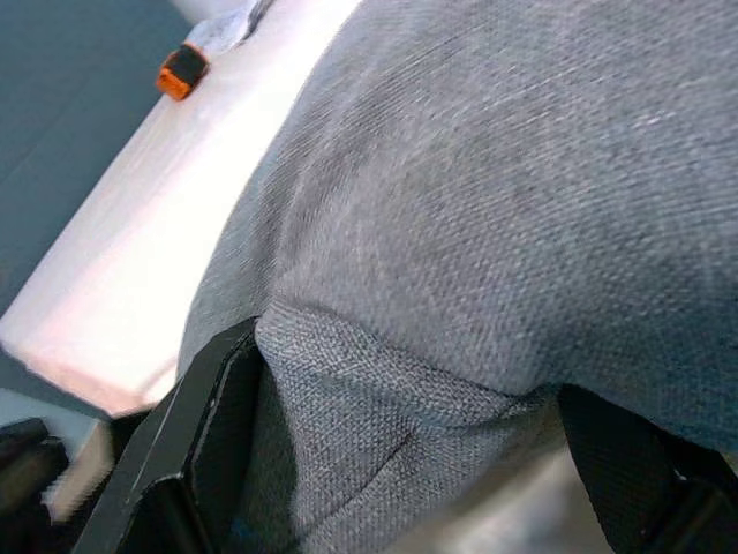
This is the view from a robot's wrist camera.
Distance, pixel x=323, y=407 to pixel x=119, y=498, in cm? ~3.2 centimeters
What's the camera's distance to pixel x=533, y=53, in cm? ~6.4 centimeters
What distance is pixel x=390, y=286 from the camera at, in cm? ~7.1 centimeters
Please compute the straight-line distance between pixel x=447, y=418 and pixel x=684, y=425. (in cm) ~3.2 centimeters
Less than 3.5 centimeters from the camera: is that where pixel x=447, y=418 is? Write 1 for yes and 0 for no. 0
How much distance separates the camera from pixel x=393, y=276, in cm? ~7.0 centimeters
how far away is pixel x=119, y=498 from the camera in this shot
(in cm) ~6.1 centimeters
